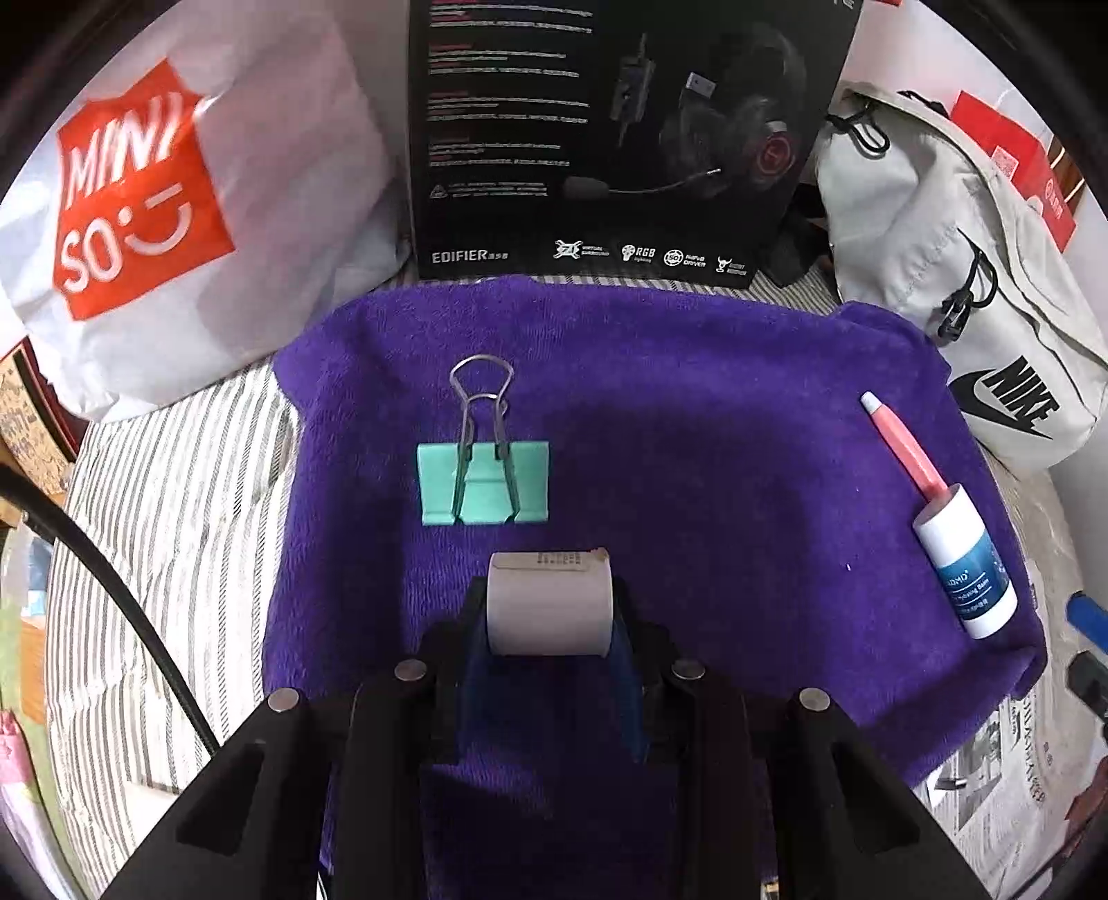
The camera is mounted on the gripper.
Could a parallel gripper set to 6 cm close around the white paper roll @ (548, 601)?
yep

